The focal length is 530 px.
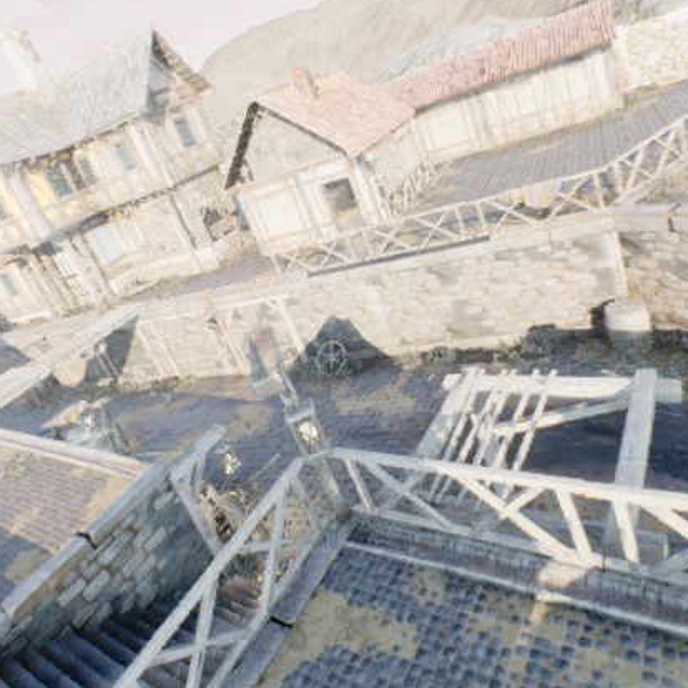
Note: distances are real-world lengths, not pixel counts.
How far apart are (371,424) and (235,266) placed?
10.6 meters

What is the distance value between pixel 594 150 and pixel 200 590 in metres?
18.9

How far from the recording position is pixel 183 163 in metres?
21.9

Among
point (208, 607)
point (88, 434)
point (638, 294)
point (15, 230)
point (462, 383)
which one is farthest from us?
point (15, 230)

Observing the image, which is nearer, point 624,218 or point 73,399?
point 624,218

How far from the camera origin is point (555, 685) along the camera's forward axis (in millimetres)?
4923

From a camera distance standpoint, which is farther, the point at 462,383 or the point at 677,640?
the point at 462,383

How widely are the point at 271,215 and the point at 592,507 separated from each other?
15.2 m

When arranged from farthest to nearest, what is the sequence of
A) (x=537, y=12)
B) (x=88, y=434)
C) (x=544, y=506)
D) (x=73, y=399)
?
(x=537, y=12) > (x=73, y=399) > (x=88, y=434) > (x=544, y=506)

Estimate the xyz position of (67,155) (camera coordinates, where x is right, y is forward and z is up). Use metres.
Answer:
(-12.06, 22.12, 8.28)

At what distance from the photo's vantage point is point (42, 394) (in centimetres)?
2546

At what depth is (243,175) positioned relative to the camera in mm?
20080

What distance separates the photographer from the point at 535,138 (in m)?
23.3

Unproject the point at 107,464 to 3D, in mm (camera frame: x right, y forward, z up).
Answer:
(-4842, 11155, -2380)

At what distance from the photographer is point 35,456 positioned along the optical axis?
12.8 meters

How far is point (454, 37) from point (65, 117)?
28.5 meters

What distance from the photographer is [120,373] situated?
942 inches

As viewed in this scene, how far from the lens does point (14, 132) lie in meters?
20.7

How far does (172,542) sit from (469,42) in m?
37.5

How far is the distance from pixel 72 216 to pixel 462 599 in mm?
22308

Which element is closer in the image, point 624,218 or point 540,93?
point 624,218

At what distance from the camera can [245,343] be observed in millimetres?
20031

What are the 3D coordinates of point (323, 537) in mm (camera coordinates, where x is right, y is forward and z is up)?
(-273, 7155, -2418)
